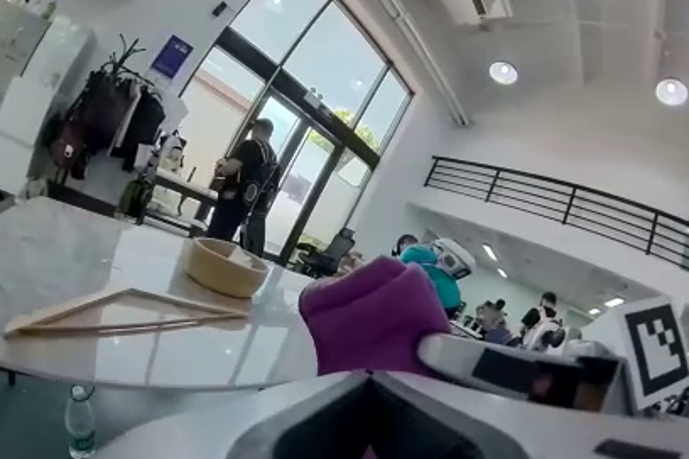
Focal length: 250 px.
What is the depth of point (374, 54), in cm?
413.5
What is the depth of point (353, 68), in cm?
397.5
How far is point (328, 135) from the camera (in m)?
4.080
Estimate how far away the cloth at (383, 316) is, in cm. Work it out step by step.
Physical span ≈ 11.1 cm
Edge pixels: (301, 316), (446, 316)
Span in pixels = 446 - 301 = 145 px
Distance from the camera = focal length * physical span / span in pixels = 250 * 11.1 / 145 = 19.1 cm
